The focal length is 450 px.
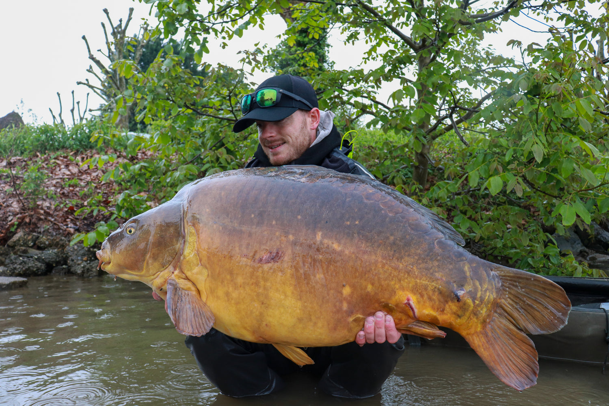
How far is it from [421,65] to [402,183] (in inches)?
53.3

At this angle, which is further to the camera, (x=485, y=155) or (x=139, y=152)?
(x=139, y=152)

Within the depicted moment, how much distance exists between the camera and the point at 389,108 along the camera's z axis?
14.0ft

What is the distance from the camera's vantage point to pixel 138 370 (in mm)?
2738

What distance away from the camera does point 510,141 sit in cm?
320

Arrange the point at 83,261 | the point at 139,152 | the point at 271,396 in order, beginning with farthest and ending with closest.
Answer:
the point at 139,152 > the point at 83,261 > the point at 271,396

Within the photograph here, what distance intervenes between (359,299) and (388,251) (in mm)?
208

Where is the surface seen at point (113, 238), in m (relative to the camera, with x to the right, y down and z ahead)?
(-0.78, 0.14, 1.84)

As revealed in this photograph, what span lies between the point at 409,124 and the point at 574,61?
1.29 meters

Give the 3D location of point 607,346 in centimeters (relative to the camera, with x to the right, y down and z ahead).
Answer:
(180, 85, 269)

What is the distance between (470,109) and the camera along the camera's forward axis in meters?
4.40

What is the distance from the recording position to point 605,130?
3334 millimetres

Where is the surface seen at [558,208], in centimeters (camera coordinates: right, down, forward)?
(164, 4, 294)

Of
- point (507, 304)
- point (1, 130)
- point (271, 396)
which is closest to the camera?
point (507, 304)

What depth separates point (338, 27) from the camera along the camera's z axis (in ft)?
17.8

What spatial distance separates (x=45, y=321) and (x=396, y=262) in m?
3.39

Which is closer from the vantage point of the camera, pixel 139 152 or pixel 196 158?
pixel 196 158

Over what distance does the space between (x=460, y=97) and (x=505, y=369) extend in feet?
11.7

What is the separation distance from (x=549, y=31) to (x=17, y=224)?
23.0 ft

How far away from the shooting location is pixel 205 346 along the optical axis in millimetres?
2283

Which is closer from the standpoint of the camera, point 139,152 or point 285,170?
point 285,170

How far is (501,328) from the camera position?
1621 mm

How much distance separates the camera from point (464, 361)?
9.48ft
